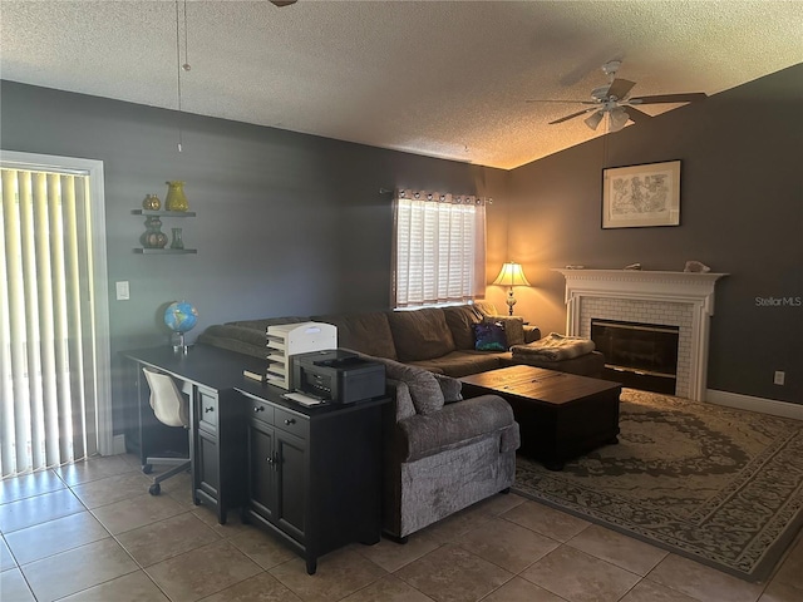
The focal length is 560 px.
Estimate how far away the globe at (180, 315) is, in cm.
411.3
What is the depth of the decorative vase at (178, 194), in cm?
401.2
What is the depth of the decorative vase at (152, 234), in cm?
402.7
